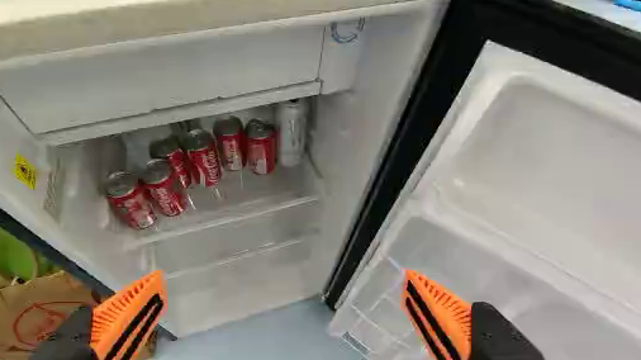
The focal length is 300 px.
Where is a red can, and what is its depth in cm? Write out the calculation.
Location: (123, 189)
Edges: (114, 173), (142, 228)
Span in pixels = √((142 - 114)² + (228 - 173)²) = 62 px
Real span ≈ 10.4 cm
Distance from the camera = focal length · real span / span in pixels = 300 · 10.4 / 62 = 50.3 cm
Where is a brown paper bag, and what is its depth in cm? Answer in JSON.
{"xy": [3, 325], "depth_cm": 59.9}
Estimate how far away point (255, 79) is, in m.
0.35
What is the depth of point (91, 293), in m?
0.60
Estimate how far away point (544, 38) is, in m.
0.21
